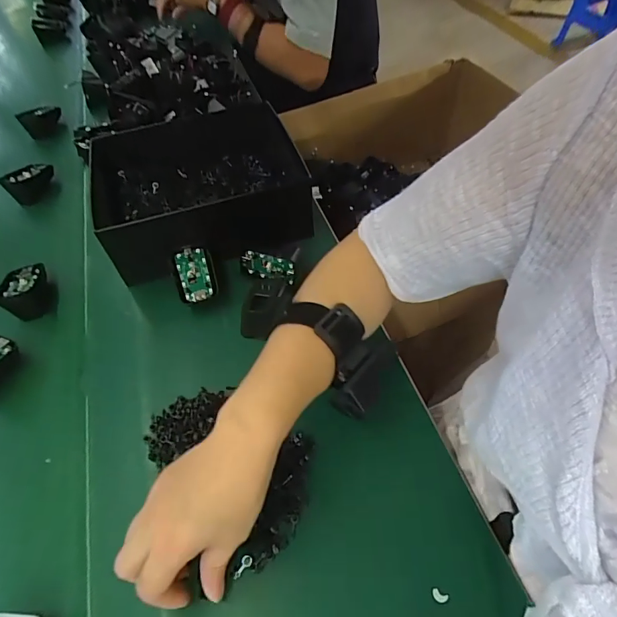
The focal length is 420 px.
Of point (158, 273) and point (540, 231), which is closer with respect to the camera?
point (540, 231)

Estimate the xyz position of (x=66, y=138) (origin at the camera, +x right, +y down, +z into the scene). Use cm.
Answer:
(-40.2, -28.2, 69.9)

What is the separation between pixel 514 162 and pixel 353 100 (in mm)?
708

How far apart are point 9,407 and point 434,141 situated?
988mm

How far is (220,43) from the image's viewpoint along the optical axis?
0.781m

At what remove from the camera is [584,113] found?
193 mm

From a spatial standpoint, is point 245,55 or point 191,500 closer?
point 191,500

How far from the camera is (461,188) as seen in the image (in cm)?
26.1

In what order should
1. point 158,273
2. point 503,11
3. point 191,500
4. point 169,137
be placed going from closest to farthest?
point 191,500 < point 158,273 < point 169,137 < point 503,11

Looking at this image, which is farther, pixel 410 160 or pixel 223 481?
pixel 410 160

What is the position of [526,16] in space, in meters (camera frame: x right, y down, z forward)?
(0.961, -1.285, 1.854)

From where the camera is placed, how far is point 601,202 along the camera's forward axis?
0.632 feet

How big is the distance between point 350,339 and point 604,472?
0.182 meters

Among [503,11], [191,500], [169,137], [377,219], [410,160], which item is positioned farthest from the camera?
[503,11]

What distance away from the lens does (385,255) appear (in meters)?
0.325

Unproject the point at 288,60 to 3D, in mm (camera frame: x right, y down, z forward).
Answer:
(-35, -429, 730)

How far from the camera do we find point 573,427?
19.8 cm

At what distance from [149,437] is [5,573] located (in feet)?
0.525

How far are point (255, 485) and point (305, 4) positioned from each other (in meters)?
0.755

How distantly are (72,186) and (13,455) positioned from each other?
400mm

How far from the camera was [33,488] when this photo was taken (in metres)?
0.392

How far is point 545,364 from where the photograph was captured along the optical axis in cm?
21.9

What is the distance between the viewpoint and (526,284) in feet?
0.812
